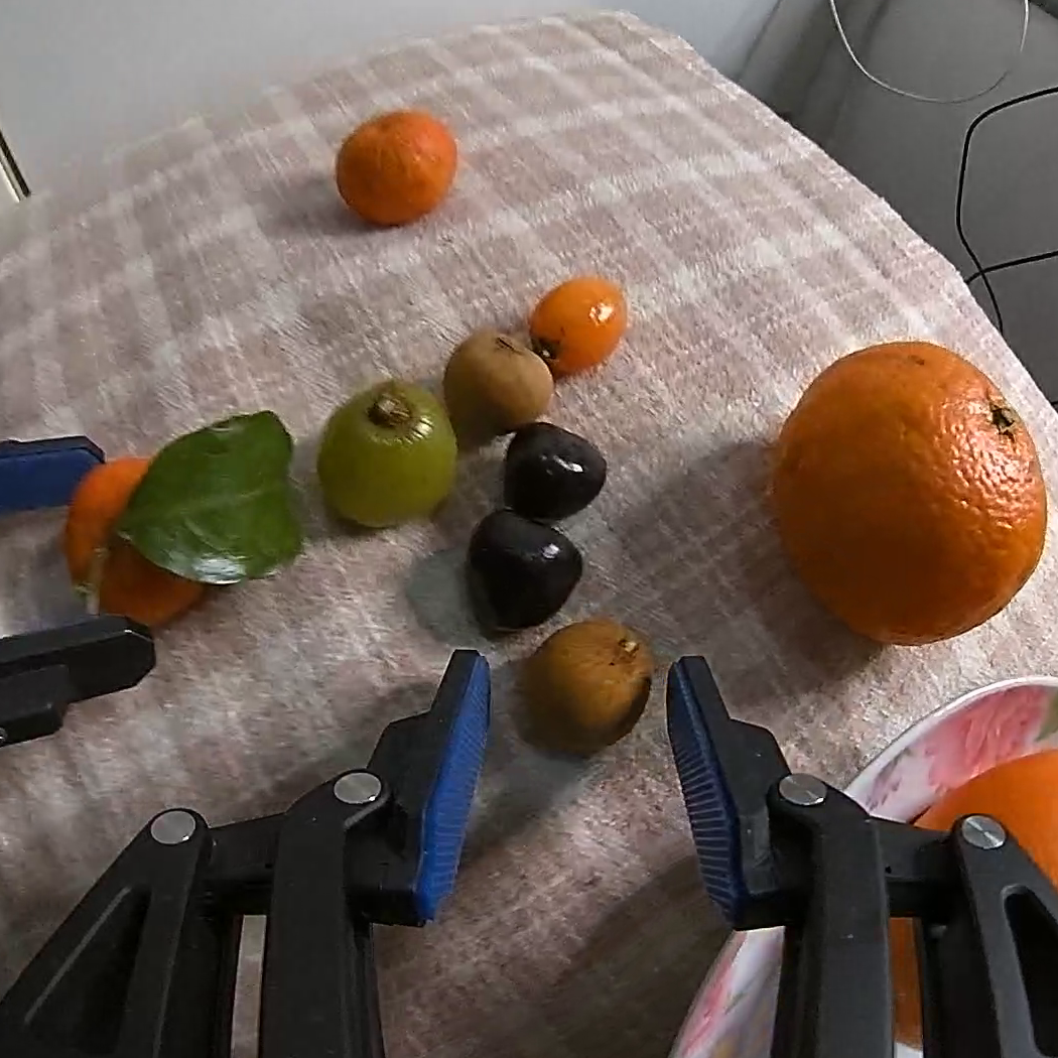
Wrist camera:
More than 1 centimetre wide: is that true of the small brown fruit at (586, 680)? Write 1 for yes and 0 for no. 1
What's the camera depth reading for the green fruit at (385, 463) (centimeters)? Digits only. 12.6
